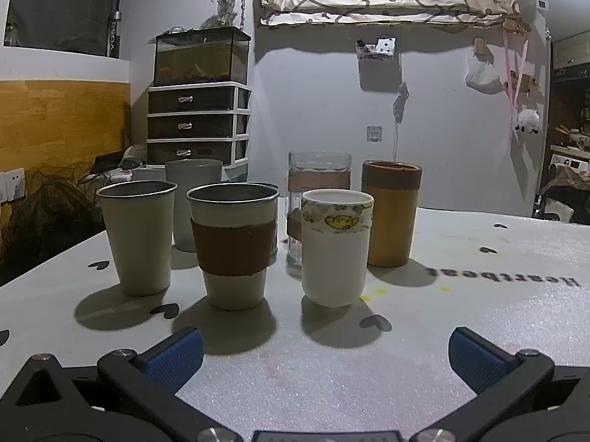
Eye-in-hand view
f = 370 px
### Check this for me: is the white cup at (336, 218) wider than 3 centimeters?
yes

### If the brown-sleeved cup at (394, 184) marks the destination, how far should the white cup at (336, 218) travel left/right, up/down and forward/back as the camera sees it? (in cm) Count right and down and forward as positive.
7, -5, 11

